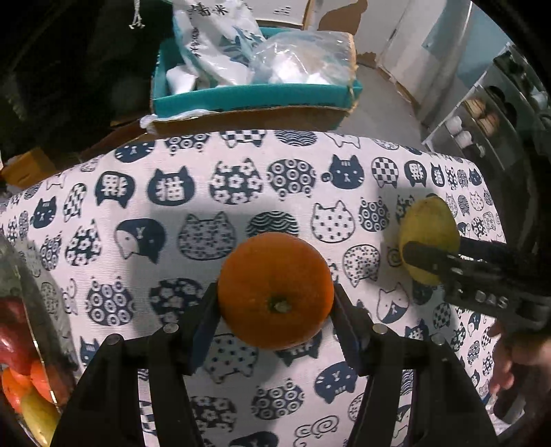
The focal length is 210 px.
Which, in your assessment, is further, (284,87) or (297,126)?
(297,126)

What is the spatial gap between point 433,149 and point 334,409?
4.137ft

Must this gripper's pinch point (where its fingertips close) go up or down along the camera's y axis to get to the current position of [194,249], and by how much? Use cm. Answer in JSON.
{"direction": "up", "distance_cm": 2.2}

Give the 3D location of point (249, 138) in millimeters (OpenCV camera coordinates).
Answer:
(-21, -79, 165)

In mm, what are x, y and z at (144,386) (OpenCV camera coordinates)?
(-87, 104, 93)

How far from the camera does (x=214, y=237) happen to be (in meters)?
0.150

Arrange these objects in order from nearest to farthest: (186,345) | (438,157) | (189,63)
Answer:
(186,345) < (438,157) < (189,63)

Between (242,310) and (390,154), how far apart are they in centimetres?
21.7

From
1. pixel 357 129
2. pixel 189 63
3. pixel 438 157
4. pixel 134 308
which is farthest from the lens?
pixel 357 129

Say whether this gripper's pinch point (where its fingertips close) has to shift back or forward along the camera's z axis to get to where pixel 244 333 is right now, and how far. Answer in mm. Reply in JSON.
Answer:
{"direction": "back", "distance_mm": 42}

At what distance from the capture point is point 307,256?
0.310ft

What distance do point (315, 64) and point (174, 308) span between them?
402mm

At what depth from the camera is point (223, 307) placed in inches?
3.58

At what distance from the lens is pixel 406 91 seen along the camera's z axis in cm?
106.5

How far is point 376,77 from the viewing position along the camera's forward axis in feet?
3.615

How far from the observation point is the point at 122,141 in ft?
1.416

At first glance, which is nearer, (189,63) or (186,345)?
(186,345)

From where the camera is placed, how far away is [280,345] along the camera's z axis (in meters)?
0.089

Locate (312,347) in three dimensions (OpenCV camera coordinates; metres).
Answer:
(0.030, 0.088, 0.143)

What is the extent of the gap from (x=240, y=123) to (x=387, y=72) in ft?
5.286

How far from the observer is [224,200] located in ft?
0.517

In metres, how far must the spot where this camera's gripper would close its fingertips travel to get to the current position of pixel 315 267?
0.046

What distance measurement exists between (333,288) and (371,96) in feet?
4.282

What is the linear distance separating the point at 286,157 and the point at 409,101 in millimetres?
1583

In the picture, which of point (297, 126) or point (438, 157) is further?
point (297, 126)

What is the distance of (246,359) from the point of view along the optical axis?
0.128 m

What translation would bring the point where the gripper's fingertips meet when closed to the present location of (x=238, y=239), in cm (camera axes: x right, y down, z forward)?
(-2.6, -2.9, 2.4)
